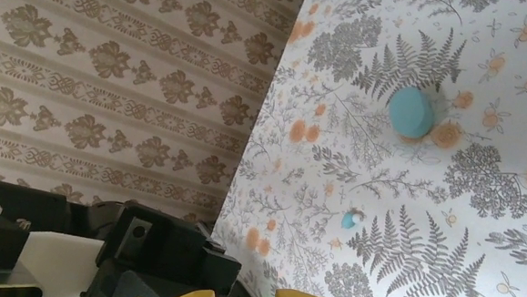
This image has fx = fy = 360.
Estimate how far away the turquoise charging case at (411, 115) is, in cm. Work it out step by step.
Actual size: about 6.1 cm
Endpoints: (404, 88), (418, 139)
Size in the image = sqrt((418 - 404)^2 + (139 - 88)^2) = 53 px
Distance from the camera = focal length * actual size / size in the image = 360 * 6.1 / 53 = 41.4 cm
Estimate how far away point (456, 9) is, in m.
0.406
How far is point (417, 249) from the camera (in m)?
0.372
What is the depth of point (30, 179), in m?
0.652
